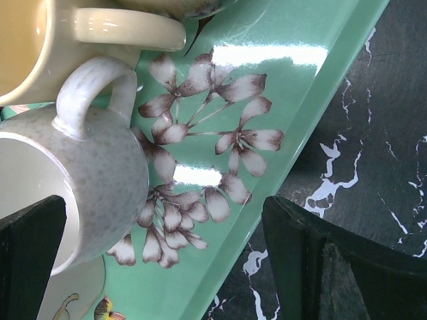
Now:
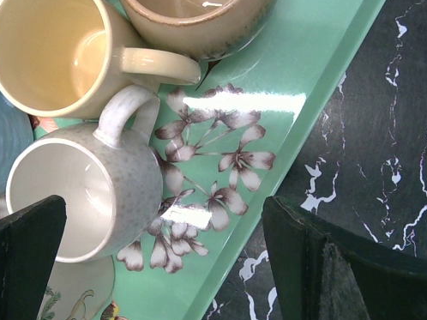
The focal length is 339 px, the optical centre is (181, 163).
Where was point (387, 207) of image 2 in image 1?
[422, 192]
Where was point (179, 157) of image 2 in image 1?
[169, 138]
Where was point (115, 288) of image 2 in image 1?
[106, 283]
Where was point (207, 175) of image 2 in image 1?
[202, 159]
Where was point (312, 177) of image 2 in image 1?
[329, 158]
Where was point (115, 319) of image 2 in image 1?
[109, 314]
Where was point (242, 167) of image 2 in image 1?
[243, 149]
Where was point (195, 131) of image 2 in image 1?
[186, 107]
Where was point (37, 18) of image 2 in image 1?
out of view
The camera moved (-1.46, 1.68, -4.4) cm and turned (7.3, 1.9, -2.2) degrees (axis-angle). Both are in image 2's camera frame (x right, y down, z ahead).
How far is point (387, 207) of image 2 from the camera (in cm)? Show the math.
Match in image 1: (422, 192)
Lens distortion: small
With the camera's turn undone = (422, 192) rotated by (-7.3, -1.9, 2.2) degrees = (408, 244)
Shift in y = 244 - 207 = 37 px
Pixels from centre = 244 - 163 = 81 px
Depth = (focal length * move down - pixels from centre * move ahead) / shift = (339 * 1.68 - 81 * (-4.4)) / 37 = (569.52 - (-356.4)) / 37 = 925.92 / 37 = 25.0 cm
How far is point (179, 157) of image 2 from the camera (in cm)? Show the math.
Match in image 1: (169, 138)
Lens distortion: small
With the camera's turn undone = (169, 138) rotated by (-7.3, -1.9, 2.2) degrees = (158, 181)
Shift in y = 181 - 157 = 24 px
Pixels from centre = 181 - 163 = 18 px
Depth = (focal length * move down - pixels from centre * move ahead) / shift = (339 * 1.68 - 18 * (-4.4)) / 24 = (569.52 - (-79.2)) / 24 = 648.72 / 24 = 27.0 cm
